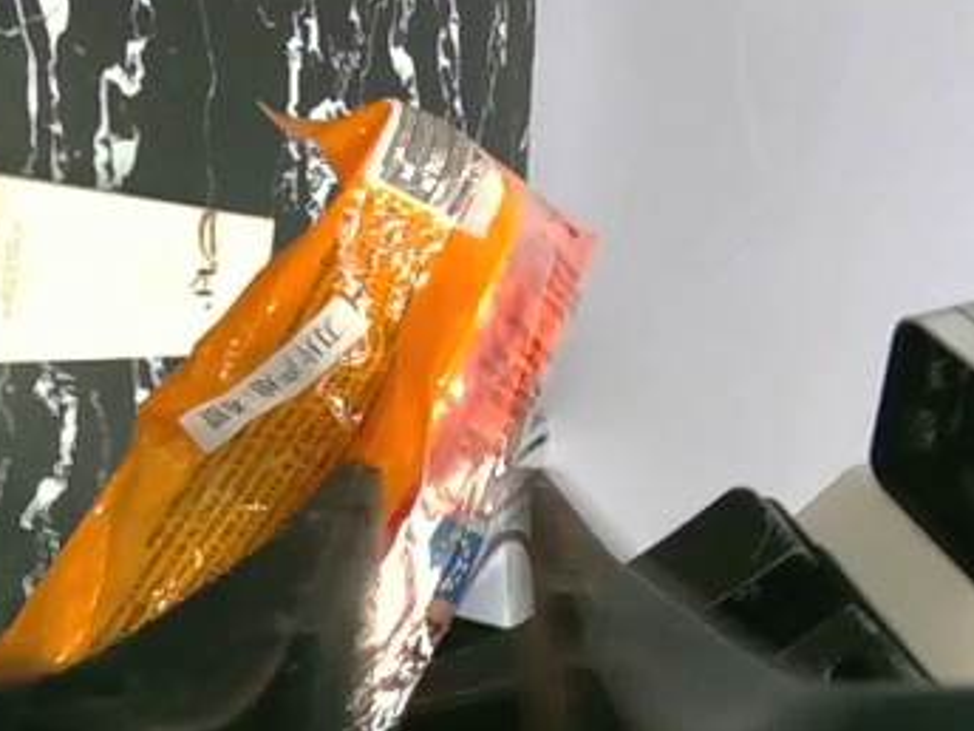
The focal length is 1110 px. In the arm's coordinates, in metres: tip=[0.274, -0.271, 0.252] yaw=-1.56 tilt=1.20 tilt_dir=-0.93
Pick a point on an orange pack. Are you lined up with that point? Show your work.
Orange pack: pixel (338, 358)
Going straight down, the gripper lands at: (295, 450)
Error right in the image ≈ 0.007 m
Error up in the image ≈ 0.013 m
Image right, in the arm's axes = (cos(yaw), sin(yaw)) = (cos(-1.56), sin(-1.56)) = (0.011, -1.000)
Image up, in the arm's axes = (-sin(yaw), cos(yaw)) = (1.000, 0.011)
Move = error right × image right + error up × image up = 0.007 × (0.011, -1.000) + 0.013 × (1.000, 0.011) = (0.013, -0.007) m
Target = tip + move = (0.274, -0.271) + (0.013, -0.007) = (0.287, -0.278) m
Distance to move = √(0.013² + (-0.007)²) = 0.015 m
Lined up (within 0.02 m)? 0.015 < 0.02, so yes
